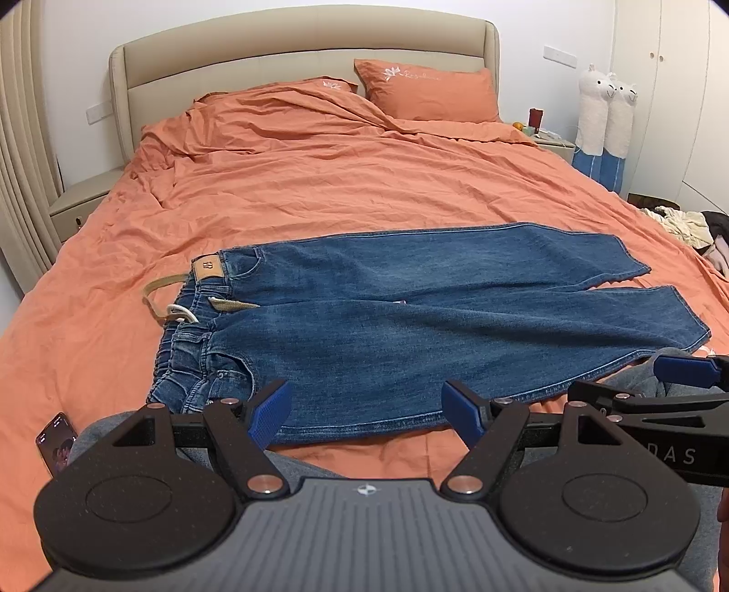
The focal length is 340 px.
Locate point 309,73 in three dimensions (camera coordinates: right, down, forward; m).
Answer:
(-0.256, -1.037, 1.254)

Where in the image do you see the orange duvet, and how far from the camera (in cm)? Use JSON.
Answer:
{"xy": [342, 182], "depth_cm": 80.5}

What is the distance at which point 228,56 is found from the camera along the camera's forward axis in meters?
1.125

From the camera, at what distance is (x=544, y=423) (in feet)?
0.308

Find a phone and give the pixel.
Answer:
[57,440]

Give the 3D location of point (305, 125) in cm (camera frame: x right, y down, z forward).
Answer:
(-21.6, -62.9, 107.0)

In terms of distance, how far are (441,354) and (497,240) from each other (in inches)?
12.73

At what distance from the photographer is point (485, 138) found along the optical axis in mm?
1174

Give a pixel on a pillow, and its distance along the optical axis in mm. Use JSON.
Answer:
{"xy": [428, 91], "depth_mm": 1241}

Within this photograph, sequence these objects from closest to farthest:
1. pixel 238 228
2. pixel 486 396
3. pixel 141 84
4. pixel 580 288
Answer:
pixel 486 396 → pixel 580 288 → pixel 238 228 → pixel 141 84

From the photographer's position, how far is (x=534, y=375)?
38.3cm

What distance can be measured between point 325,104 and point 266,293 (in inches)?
36.96

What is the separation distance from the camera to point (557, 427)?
92 millimetres

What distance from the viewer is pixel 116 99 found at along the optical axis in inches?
40.37

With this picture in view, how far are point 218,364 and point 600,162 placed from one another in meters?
2.277

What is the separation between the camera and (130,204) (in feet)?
2.508

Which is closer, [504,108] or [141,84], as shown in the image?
[141,84]

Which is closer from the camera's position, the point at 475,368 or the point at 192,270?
the point at 475,368

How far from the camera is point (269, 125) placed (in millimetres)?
1043

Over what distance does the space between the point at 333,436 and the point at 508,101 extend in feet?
6.675

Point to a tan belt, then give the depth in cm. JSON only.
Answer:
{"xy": [147, 293], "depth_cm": 49.0}
